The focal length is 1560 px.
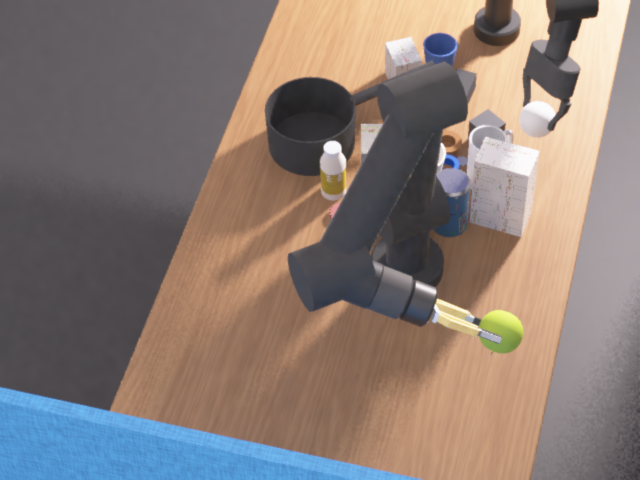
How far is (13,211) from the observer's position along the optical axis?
375.4cm

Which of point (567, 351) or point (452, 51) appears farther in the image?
point (567, 351)

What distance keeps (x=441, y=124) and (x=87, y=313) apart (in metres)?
1.424

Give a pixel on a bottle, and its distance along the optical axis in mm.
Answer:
[333, 172], 2817 mm

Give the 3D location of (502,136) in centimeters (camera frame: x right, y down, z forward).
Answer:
(33.2, -18.8, 282.5)

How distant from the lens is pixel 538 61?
2.795 m

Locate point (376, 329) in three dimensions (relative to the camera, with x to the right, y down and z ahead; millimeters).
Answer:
(98, 155, 2691)

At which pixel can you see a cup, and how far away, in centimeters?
[440, 48], 305.3 centimeters

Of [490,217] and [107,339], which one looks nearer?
[490,217]

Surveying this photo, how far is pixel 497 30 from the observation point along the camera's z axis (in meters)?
3.100

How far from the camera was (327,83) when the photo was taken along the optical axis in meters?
2.948

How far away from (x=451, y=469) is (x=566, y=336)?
1.039m

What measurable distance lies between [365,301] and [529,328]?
41.1 cm

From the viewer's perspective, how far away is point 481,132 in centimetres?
284.0

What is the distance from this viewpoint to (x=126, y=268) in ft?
11.926

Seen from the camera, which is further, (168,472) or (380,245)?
(380,245)

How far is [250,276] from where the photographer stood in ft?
9.090

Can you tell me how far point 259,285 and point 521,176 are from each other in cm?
49.9

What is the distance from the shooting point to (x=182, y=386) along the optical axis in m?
2.627
